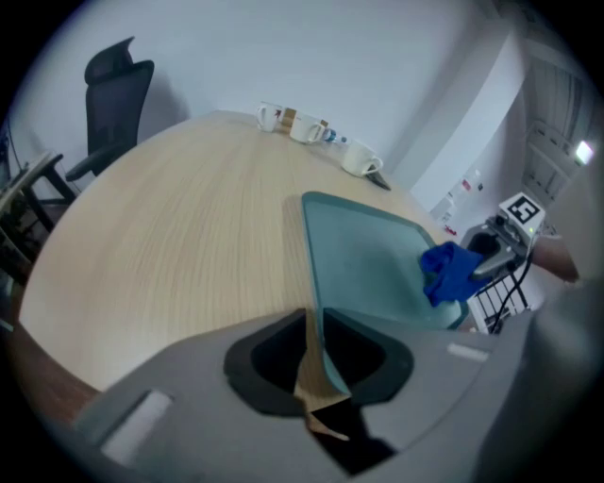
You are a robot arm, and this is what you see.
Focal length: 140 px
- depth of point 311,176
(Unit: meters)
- About 0.283 m.
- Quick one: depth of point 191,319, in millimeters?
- About 80 mm.
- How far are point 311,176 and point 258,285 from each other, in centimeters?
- About 24.8 cm.
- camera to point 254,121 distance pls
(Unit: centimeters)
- About 50.2 cm.
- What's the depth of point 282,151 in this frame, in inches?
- About 13.0 in.
